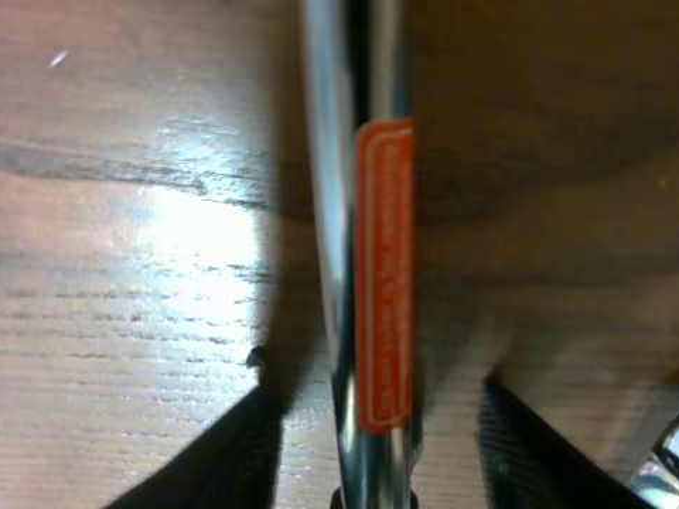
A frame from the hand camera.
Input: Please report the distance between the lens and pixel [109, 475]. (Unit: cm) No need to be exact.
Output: 12 cm.
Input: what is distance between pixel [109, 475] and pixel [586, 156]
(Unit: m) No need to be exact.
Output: 0.13 m.
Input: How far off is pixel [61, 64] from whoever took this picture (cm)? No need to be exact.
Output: 7 cm.
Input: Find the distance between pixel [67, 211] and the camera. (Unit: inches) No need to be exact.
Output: 3 in.
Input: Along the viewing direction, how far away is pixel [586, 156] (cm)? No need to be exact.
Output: 6 cm.
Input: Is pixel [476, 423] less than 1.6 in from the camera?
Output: No.
